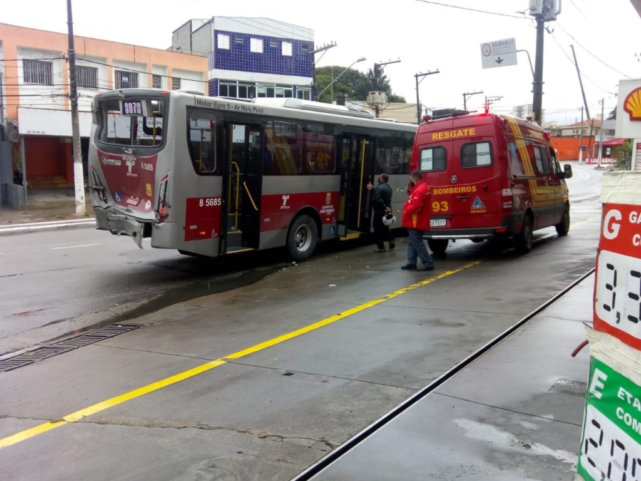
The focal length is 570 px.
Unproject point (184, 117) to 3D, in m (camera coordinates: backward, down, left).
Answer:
(-9.24, -2.00, 2.21)

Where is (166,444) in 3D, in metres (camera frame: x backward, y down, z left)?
(-3.94, 1.42, 1.07)

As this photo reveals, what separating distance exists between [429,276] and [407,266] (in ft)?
2.37

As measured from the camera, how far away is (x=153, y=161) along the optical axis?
9398 millimetres

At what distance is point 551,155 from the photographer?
1335 cm

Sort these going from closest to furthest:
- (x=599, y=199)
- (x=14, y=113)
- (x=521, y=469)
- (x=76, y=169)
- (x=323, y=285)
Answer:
(x=599, y=199)
(x=521, y=469)
(x=323, y=285)
(x=76, y=169)
(x=14, y=113)

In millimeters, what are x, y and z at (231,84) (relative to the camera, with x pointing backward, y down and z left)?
(-43062, -11776, 6706)

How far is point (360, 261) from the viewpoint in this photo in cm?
1162

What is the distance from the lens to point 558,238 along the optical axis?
13.7 metres

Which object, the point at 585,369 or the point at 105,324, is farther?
the point at 105,324

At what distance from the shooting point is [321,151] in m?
12.2

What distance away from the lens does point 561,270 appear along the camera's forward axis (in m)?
9.45

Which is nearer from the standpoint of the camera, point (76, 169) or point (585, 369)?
point (585, 369)

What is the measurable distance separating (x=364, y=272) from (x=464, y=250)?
319 centimetres

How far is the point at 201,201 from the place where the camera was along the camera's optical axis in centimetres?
967

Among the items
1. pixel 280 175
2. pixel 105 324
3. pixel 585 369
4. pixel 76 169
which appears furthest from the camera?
pixel 76 169

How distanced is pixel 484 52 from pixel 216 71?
91.1 feet

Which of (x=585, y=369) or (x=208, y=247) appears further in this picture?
(x=208, y=247)

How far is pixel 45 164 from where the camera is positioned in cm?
3128

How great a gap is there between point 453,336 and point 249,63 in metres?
40.8

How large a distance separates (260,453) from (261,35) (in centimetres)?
4382

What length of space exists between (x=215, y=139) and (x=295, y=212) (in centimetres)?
251

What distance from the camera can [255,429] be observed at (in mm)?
4125
